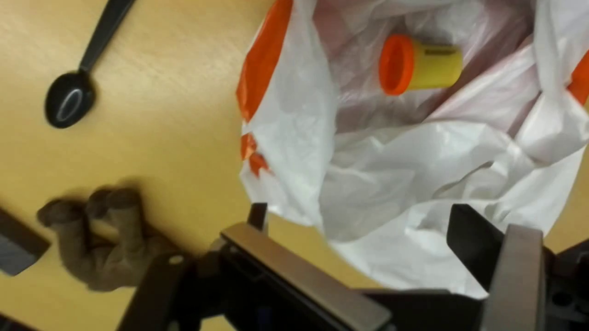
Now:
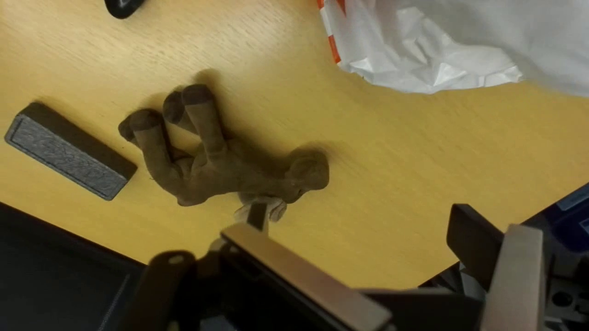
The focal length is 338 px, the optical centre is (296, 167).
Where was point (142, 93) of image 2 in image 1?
[69, 183]
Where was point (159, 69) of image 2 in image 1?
[91, 167]
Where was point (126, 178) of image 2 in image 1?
[35, 257]
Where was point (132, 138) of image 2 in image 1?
[49, 226]
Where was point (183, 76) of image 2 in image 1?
[112, 176]
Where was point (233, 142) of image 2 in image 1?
[152, 241]
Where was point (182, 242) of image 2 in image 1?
[86, 316]
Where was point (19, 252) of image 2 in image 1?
out of view
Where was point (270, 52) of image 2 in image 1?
[199, 171]
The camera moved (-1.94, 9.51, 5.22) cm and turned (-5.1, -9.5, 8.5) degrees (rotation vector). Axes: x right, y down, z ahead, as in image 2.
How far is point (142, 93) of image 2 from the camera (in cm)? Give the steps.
Match in image 1: (69, 183)
Lens distortion: small
Without the rotation = (69, 183) rotated by (5.1, 9.5, -8.5) degrees = (145, 179)
Disparity in y = 179 - 93 = 86 px
Pixels from centre = 179 - 167 = 12 px
Depth = (focal length × move down - pixels from centre × move ahead) / disparity = (338 × 9.51 - 12 × 5.22) / 86 = (3214.38 - 62.64) / 86 = 3151.74 / 86 = 36.6 cm
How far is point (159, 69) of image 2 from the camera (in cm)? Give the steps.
Match in image 1: (91, 167)
Lens distortion: small
Without the rotation = (91, 167) rotated by (5.1, 9.5, -8.5) degrees = (161, 162)
Disparity in y = 162 - 69 = 93 px
Pixels from centre = 162 - 167 = -5 px
Depth = (focal length × move down - pixels from centre × move ahead) / disparity = (338 × 9.51 - (-5) × 5.22) / 93 = (3214.38 - (-26.1)) / 93 = 3240.48 / 93 = 34.8 cm
